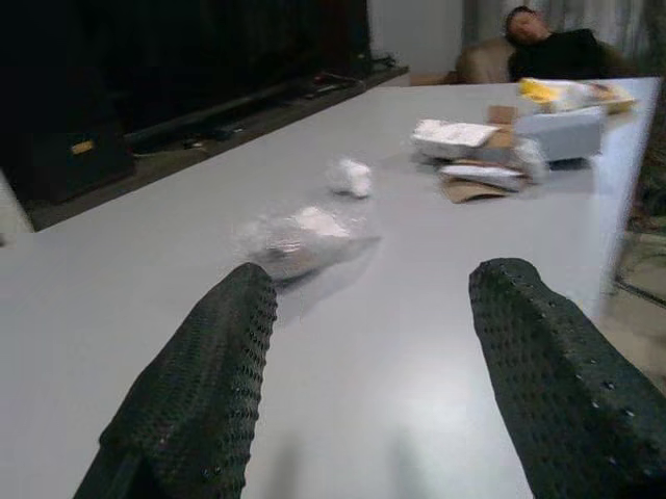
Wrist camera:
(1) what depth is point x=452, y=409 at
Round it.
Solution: 26 centimetres
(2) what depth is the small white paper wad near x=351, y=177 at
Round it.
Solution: 55 centimetres
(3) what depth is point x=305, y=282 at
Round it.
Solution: 41 centimetres
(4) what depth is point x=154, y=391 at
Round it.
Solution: 6 centimetres
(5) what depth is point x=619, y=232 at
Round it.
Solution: 40 centimetres
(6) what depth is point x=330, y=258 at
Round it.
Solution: 40 centimetres
